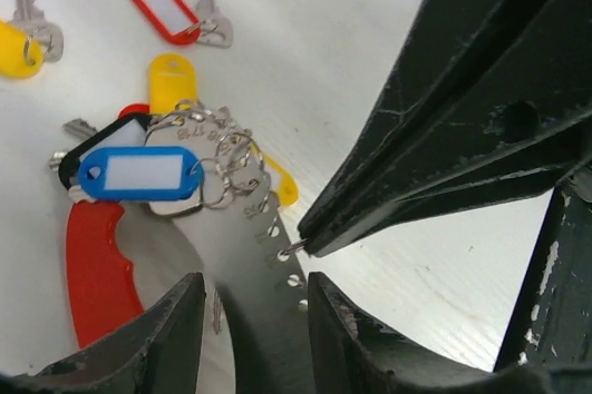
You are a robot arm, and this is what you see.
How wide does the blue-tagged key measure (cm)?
Approximately 2.2 centimeters
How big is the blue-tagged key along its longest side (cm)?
Approximately 4.9 centimeters
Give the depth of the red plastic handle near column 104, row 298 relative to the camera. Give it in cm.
Approximately 16.4 centimeters
